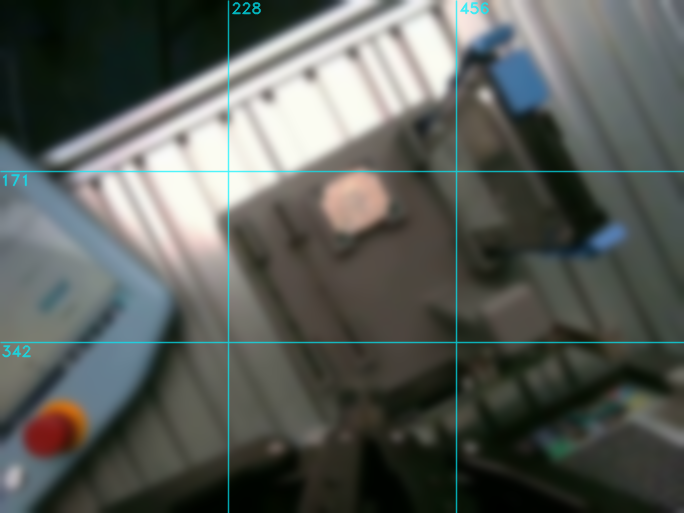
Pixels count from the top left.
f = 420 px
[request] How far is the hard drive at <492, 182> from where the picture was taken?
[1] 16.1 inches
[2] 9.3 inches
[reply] [2]
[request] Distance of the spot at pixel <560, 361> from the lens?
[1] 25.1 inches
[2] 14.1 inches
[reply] [2]
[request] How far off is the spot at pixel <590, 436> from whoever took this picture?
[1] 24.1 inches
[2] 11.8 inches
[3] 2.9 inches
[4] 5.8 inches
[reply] [2]
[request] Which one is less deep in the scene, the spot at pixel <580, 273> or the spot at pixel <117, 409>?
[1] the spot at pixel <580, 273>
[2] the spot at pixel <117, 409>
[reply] [2]
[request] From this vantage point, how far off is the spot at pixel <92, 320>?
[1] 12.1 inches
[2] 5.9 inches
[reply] [1]
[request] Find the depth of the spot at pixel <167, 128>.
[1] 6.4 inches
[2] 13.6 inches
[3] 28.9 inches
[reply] [2]
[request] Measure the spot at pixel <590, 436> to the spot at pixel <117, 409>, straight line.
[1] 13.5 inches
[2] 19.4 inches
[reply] [1]
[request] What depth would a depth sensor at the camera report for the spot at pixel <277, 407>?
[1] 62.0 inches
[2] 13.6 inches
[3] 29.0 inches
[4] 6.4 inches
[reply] [2]
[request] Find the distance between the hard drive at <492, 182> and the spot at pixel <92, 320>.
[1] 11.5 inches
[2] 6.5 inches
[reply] [1]
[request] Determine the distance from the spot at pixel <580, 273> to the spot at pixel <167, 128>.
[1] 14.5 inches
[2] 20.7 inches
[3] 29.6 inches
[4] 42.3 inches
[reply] [1]
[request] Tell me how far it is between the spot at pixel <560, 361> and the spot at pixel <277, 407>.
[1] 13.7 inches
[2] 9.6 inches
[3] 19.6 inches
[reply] [2]
